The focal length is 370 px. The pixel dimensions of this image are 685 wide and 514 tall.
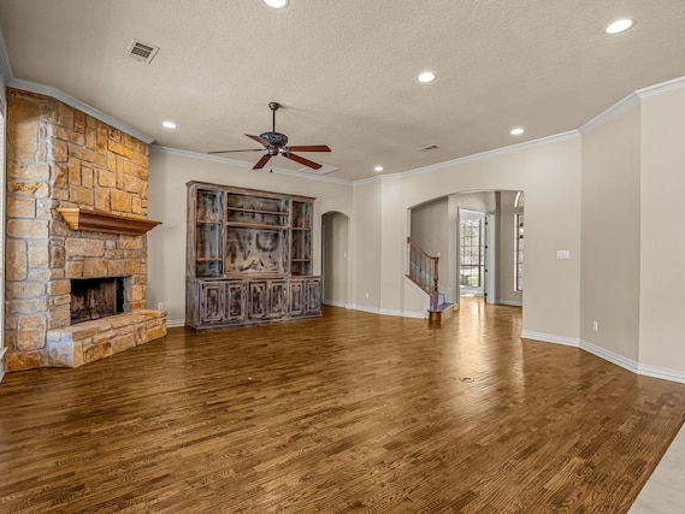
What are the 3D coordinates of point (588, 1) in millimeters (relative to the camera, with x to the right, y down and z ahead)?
(1729, -1797, 2607)

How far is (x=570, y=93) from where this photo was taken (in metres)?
4.05

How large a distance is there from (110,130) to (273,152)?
8.08 feet

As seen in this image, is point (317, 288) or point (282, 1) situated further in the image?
point (317, 288)

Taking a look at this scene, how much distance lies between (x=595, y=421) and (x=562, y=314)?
2.88 m

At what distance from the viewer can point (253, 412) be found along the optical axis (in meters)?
2.93

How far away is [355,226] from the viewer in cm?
883

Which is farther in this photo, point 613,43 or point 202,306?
point 202,306

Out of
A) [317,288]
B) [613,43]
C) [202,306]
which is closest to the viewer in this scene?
[613,43]

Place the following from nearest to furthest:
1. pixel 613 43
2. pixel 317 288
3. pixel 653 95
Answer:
pixel 613 43 → pixel 653 95 → pixel 317 288

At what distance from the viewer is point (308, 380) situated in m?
3.68

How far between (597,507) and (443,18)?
3243 millimetres

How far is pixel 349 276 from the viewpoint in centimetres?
896

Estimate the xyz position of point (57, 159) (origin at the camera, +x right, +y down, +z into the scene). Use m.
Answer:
(-3.23, -1.10, 4.21)

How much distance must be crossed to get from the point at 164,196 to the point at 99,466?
16.3 feet

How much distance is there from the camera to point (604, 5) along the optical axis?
264 cm

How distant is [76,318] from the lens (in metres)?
4.75

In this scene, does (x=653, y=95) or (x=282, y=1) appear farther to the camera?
(x=653, y=95)

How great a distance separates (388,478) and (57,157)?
15.5ft

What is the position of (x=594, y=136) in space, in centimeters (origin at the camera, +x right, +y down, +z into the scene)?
(330, -158, 486)

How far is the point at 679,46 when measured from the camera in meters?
3.14

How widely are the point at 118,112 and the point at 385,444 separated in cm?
496

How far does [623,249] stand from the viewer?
4.27 m
